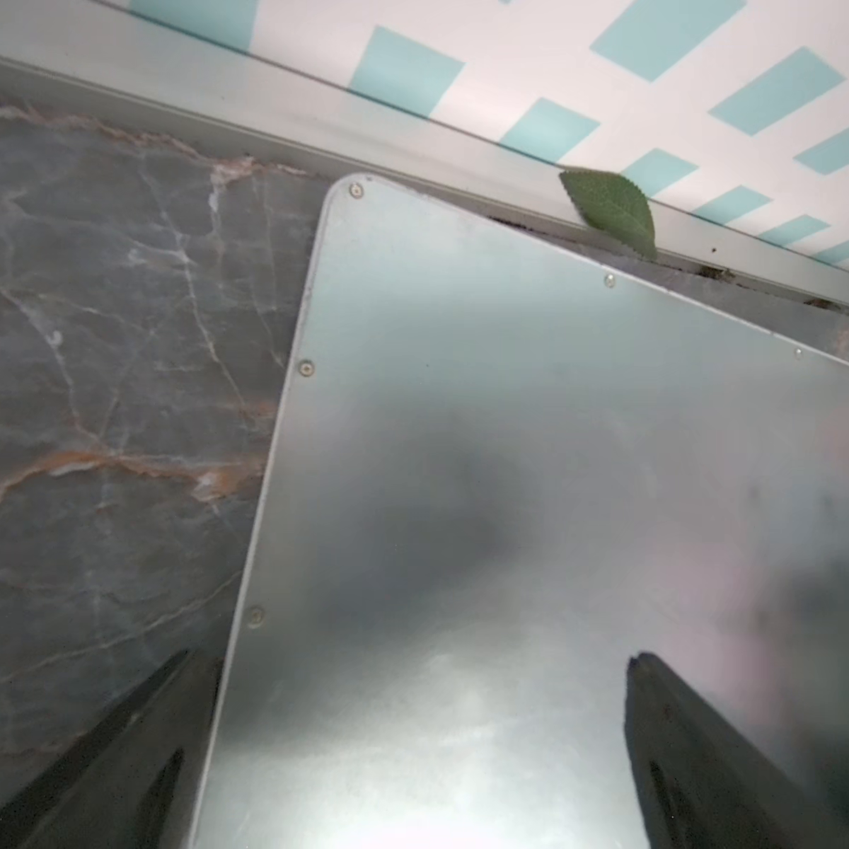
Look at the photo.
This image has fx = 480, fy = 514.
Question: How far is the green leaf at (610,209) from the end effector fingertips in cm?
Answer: 19 centimeters

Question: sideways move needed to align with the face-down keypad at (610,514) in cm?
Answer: right: 6 centimeters

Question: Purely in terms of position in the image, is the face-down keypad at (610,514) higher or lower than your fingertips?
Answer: higher

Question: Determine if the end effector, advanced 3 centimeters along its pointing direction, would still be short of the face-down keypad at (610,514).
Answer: yep

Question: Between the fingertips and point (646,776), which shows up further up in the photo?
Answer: the fingertips

